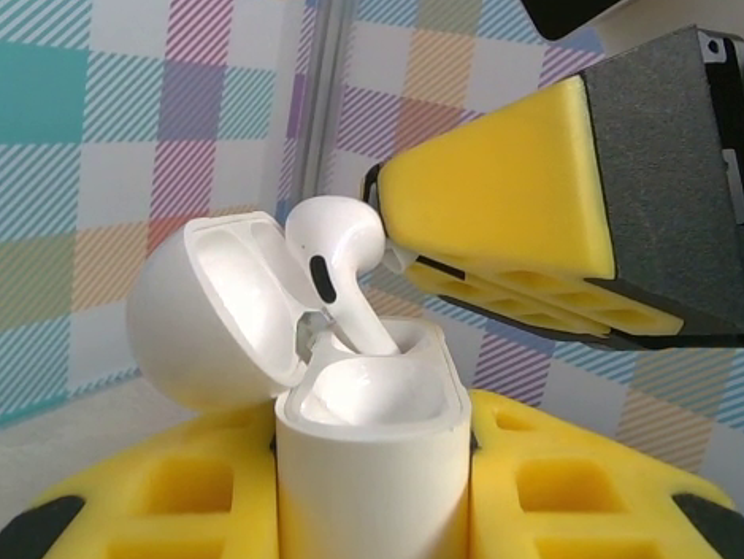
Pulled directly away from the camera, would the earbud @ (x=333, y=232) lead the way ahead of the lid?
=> yes
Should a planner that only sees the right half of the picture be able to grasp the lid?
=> no
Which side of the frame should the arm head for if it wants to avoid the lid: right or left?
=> right
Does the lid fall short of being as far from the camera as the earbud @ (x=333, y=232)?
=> yes
